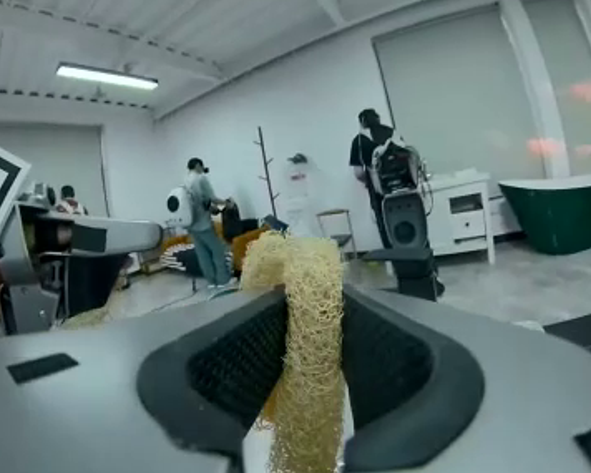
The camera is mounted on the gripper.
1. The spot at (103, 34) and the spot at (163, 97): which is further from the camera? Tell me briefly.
The spot at (163, 97) is farther.
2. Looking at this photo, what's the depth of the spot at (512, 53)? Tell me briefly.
I'd say 5.3 ft.
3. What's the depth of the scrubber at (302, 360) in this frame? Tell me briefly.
The depth is 0.4 ft.
